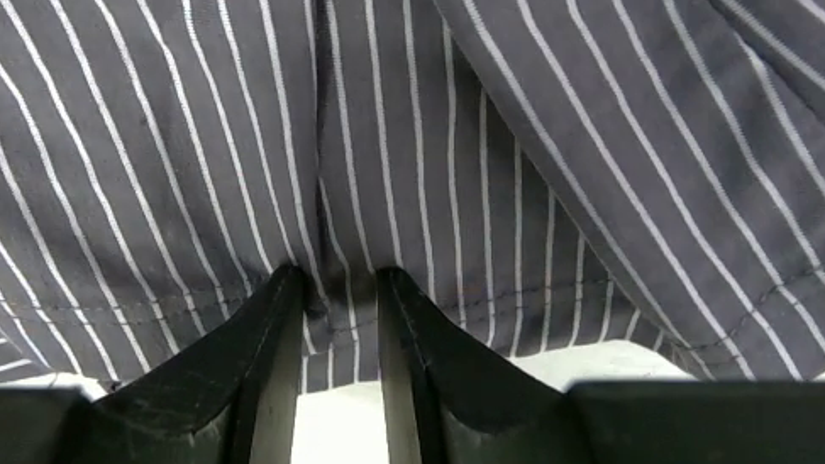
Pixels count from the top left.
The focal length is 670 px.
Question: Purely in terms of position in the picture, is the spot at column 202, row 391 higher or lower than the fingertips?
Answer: lower

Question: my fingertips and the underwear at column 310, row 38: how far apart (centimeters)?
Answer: 5 cm

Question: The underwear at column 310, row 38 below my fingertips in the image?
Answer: no

